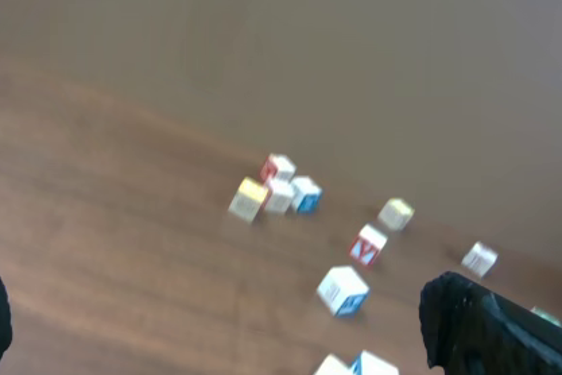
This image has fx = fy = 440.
Q: Which is nearer to the camera, would you say: the yellow-sided cube at pixel x=251, y=196 or the plain white cube at pixel x=344, y=289?
A: the plain white cube
Q: Not the length, the width: how wide is the plain white cube at pixel x=344, y=289?
A: 4.4 centimetres
Q: Please give distance of the yellow-sided cube at pixel x=251, y=196 from the plain white cube at pixel x=344, y=289.
A: 13.5 centimetres
